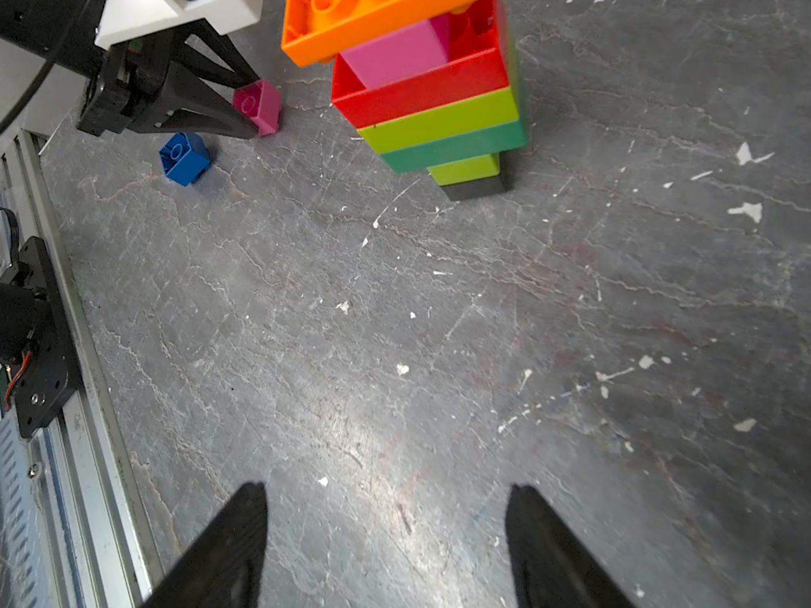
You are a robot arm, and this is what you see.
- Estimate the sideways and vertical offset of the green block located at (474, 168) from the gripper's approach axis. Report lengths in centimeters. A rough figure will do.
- Right: 4 cm; up: 3 cm.
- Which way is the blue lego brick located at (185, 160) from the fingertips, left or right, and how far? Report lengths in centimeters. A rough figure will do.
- Left: 17 cm.
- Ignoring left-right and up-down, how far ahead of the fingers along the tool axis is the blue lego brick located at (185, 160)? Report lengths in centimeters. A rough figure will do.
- 27 cm.
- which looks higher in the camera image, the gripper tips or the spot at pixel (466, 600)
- The gripper tips.
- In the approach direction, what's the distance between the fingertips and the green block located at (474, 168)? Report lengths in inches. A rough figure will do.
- 6 in.
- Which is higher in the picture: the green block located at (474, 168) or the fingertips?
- The green block located at (474, 168).
